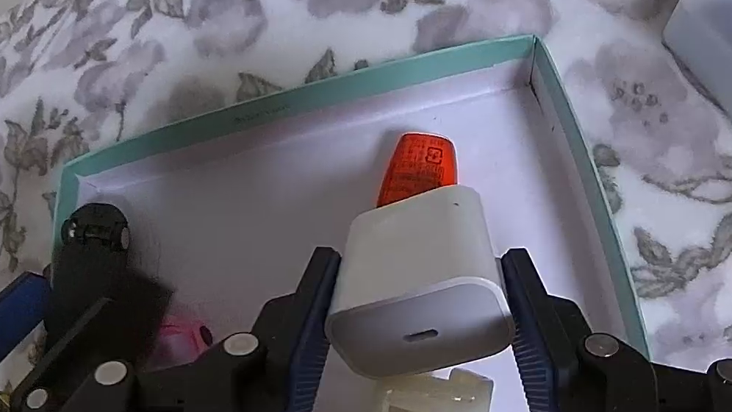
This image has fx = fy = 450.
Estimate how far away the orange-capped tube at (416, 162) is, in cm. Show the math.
Physical size ≈ 2.6 cm
Opposite edges: (385, 172), (455, 150)
Size in the image = √((455 - 385)² + (172 - 150)²) = 73 px
Distance = focal length · physical size / size in the image = 450 · 2.6 / 73 = 16.0 cm
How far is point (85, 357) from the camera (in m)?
0.095
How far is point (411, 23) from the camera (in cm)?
21.2
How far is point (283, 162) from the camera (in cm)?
18.7
